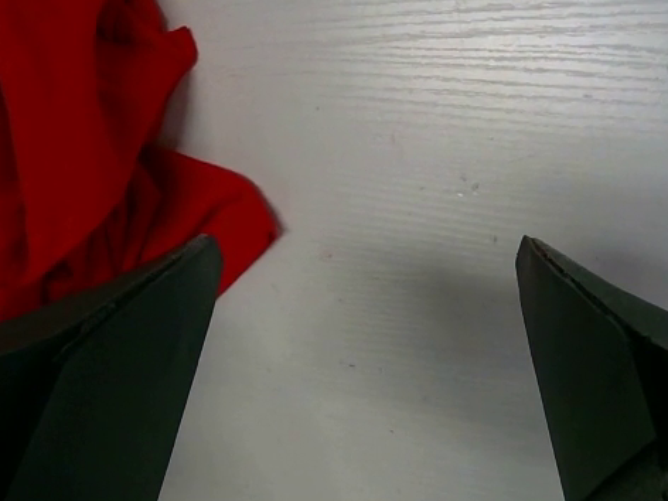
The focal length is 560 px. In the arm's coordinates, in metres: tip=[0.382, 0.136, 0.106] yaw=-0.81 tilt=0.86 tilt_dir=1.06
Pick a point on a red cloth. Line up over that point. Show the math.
Red cloth: at (61, 67)
Spot straight below the gripper: (446, 213)
Offset right in the image ≈ -0.144 m
Offset up in the image ≈ 0.058 m
Image right, in the arm's axes = (cos(yaw), sin(yaw)) = (cos(-0.81), sin(-0.81)) = (0.689, -0.724)
Image up, in the arm's axes = (-sin(yaw), cos(yaw)) = (0.724, 0.689)
Move = offset right · image right + offset up · image up = -0.144 · (0.689, -0.724) + 0.058 · (0.724, 0.689) = (-0.057, 0.144) m
Target = tip + move = (0.382, 0.136) + (-0.057, 0.144) = (0.325, 0.280) m
Distance to move = √((-0.057)² + 0.144²) = 0.155 m
Lined up to begin with (within 0.02 m)? 0.155 ≥ 0.02, so no
